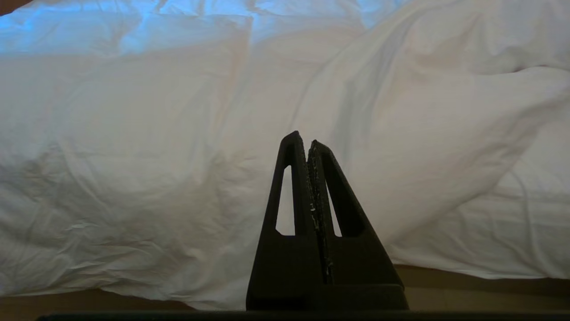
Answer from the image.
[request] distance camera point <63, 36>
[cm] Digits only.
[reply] 70
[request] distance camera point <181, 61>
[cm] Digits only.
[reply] 62
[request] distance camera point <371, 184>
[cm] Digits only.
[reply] 39
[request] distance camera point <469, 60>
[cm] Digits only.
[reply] 51
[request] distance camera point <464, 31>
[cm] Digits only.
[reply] 50
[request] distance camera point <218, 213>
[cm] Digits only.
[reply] 48
